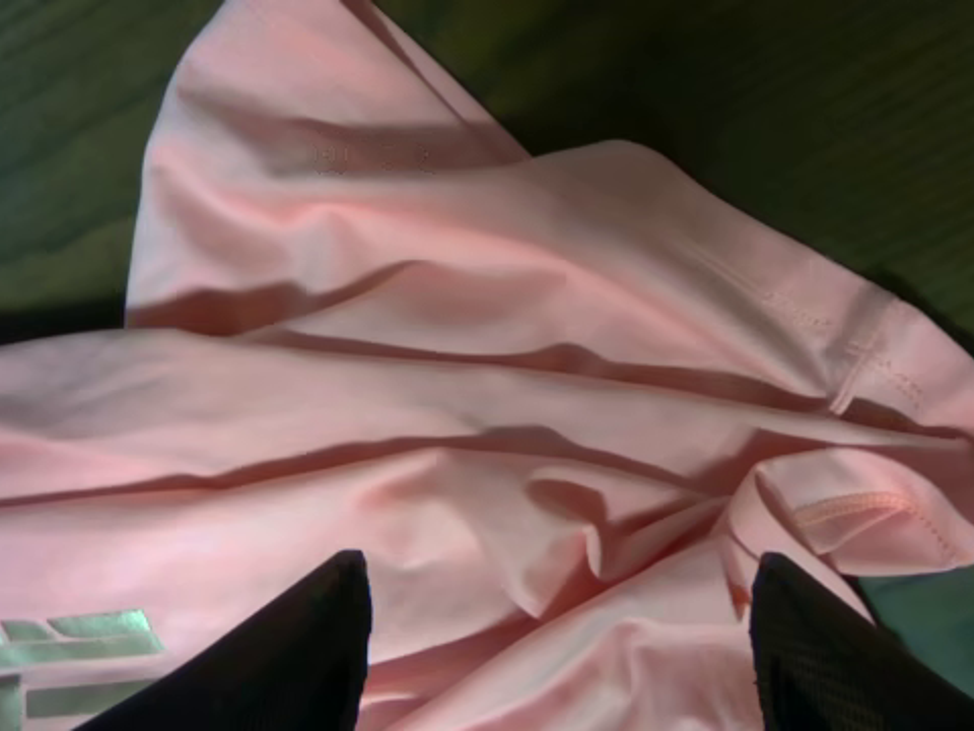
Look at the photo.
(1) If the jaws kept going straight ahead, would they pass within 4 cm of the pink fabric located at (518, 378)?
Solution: Yes
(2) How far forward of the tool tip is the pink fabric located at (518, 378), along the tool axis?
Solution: That'd be 94 mm.
